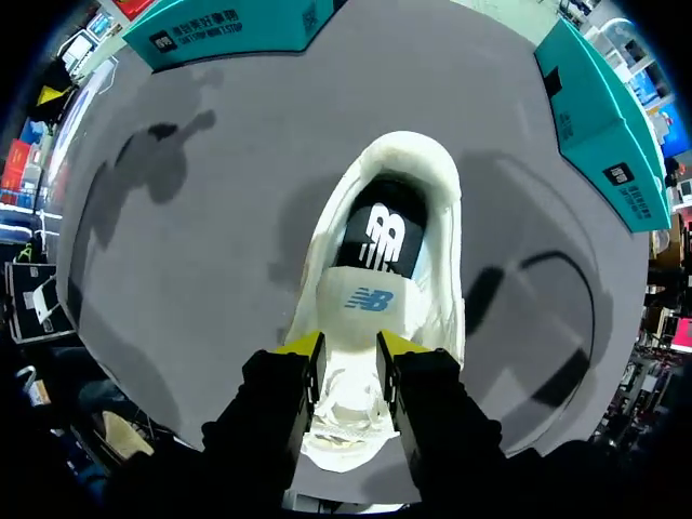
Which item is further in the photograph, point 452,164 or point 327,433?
point 327,433

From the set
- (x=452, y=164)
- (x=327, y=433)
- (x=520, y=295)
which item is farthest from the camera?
(x=520, y=295)

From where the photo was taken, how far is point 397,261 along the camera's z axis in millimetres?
164

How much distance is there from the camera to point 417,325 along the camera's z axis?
0.14 metres

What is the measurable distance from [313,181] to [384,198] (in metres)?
0.08

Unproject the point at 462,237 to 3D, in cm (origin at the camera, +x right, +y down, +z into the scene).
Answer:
(11.0, -1.2, 20.9)

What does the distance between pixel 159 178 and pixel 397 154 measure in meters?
0.30

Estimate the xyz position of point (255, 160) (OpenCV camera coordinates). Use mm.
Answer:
(-100, -93, 214)

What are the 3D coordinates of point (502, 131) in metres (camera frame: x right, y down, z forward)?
(0.191, -0.149, 0.215)

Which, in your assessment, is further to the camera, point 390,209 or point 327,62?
point 327,62

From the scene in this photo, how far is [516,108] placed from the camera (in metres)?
0.22

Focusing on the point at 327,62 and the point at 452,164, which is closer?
the point at 452,164

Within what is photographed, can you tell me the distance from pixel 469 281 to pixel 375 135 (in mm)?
176

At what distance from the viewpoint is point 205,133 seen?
0.22 meters

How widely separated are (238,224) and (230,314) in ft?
0.30

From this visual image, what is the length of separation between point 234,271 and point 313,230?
0.298 feet

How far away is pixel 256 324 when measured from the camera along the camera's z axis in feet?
0.67

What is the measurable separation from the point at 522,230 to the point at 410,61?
0.843 ft

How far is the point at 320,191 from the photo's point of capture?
0.21m

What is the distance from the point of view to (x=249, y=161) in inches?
8.42

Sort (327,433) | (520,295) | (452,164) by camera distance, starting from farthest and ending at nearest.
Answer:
(520,295), (327,433), (452,164)

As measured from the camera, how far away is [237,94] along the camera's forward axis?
0.22 m

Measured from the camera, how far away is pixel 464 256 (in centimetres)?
20.8
